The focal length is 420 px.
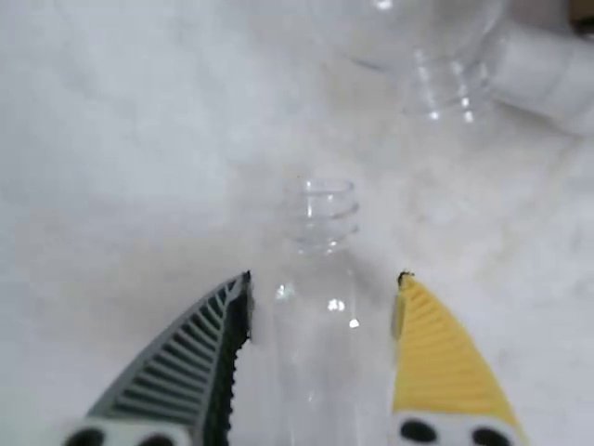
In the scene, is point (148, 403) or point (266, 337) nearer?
point (148, 403)

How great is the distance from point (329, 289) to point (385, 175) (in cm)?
4.1

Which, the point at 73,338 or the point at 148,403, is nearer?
the point at 148,403

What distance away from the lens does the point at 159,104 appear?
120 millimetres

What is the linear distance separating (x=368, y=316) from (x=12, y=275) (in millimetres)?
118

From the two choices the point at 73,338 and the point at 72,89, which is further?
the point at 73,338

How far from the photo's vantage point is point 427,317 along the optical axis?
106 mm

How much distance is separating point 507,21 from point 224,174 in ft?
0.287

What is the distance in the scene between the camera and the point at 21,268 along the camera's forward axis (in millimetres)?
138

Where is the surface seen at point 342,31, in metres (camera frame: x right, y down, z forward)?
(0.012, -0.051, 0.112)

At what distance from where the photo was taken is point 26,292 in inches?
5.53

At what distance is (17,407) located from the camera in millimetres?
156

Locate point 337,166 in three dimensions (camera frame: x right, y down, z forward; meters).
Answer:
(0.012, -0.017, 0.124)

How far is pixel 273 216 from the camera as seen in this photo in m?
0.129

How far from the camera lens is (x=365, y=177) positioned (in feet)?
0.409

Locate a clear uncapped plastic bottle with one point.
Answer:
[325, 317]

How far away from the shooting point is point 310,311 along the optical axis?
0.138 metres

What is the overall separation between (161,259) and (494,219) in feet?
0.345
